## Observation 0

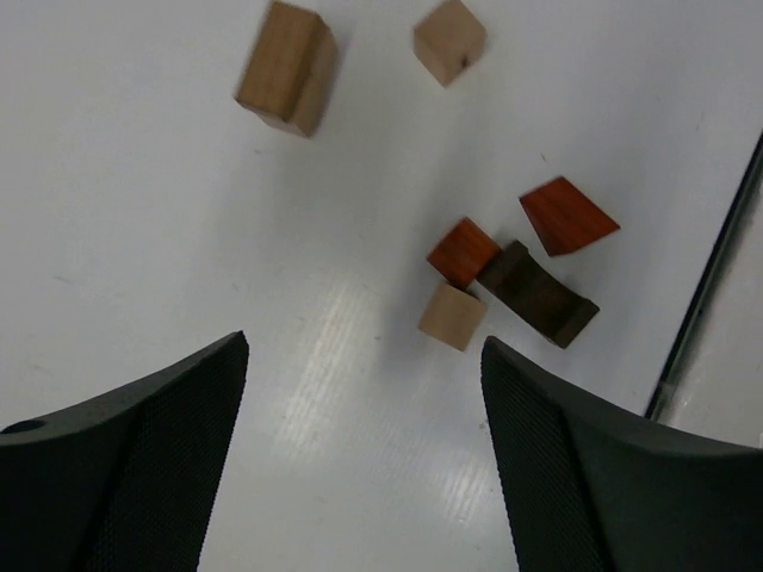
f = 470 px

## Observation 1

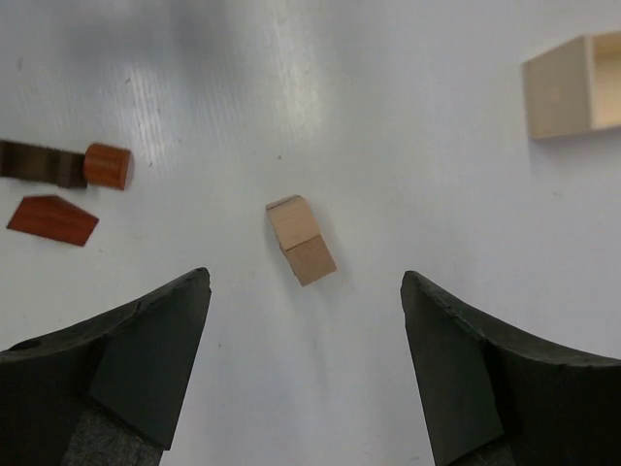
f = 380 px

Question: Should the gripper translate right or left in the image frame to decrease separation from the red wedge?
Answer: left

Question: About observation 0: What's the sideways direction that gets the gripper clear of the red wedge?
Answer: left

